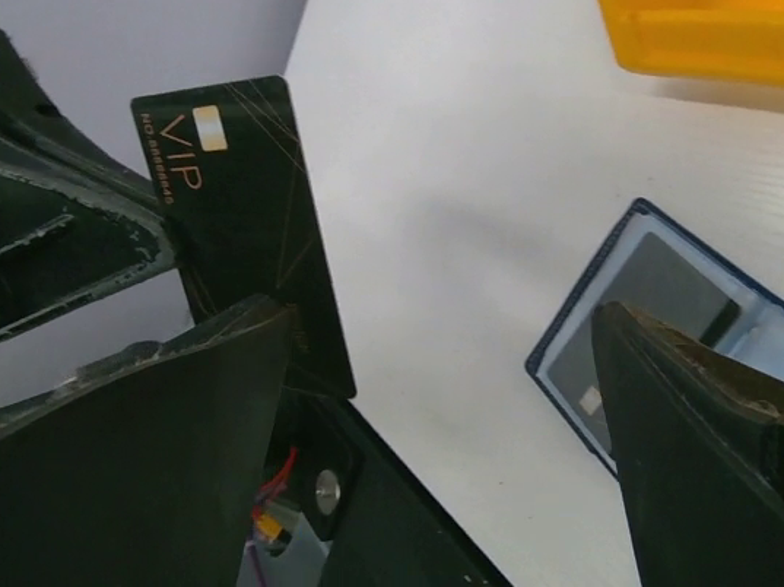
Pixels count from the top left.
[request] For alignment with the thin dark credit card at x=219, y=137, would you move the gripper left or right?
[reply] left
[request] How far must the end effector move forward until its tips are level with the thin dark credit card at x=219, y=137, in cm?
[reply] 3.5
